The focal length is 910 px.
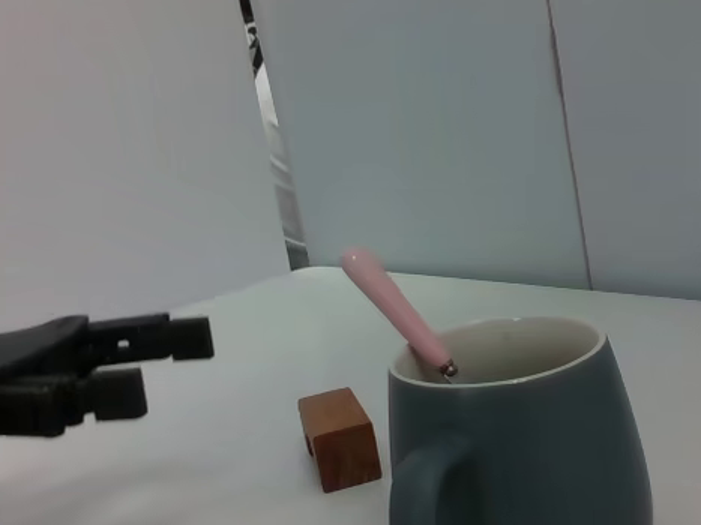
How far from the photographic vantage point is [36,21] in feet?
2.774

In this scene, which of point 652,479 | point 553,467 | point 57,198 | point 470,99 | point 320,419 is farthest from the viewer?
point 57,198

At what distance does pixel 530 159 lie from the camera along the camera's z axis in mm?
733

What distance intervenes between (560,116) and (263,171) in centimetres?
39.6

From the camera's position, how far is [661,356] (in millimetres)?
539

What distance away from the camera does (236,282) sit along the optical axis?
99.0 centimetres

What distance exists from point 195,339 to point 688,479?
23.7 cm

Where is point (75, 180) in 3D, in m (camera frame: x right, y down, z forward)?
(-0.259, -0.078, 0.879)

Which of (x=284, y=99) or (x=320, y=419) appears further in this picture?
(x=284, y=99)

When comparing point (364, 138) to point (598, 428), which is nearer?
point (598, 428)

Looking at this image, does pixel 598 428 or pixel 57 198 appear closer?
pixel 598 428

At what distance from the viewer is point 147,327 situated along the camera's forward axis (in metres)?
0.446

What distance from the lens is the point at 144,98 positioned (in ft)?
2.990

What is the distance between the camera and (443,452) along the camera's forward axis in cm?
28.9

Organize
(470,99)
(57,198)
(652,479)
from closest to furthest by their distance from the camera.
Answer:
1. (652,479)
2. (470,99)
3. (57,198)

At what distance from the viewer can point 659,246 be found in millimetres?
657

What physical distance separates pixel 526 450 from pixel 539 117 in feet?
1.548

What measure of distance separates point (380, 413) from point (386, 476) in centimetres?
9.0

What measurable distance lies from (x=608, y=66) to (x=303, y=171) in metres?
0.430

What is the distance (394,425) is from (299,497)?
0.146 meters

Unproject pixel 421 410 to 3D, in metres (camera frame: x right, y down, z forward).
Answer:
(0.023, 0.048, 0.298)

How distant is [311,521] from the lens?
0.416 meters

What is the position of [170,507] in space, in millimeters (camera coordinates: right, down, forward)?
(-89, 122, 463)
